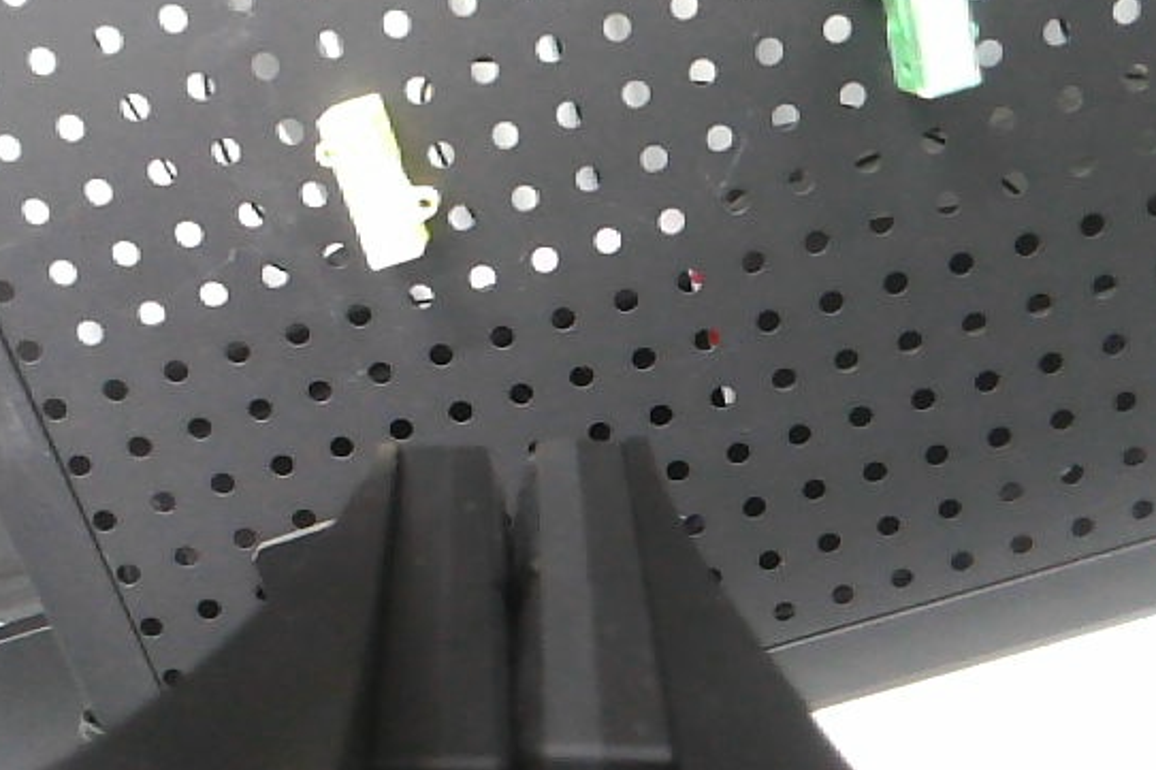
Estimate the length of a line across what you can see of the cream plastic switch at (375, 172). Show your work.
Real size ≈ 3.8 cm
Endpoints: (342, 103), (416, 257)
Size in pixels = √((416 − 342)² + (257 − 103)²) = 171 px
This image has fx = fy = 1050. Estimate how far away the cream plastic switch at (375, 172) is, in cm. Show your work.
Depth = focal length × real size / size in pixels = 1050 × 3.8 / 171 = 23.3 cm
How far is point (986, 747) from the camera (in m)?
0.266
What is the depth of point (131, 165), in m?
0.244
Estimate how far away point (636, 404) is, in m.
0.261
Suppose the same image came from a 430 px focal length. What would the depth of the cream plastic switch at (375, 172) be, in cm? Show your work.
Depth = focal length × real size / size in pixels = 430 × 3.8 / 171 = 9.6 cm
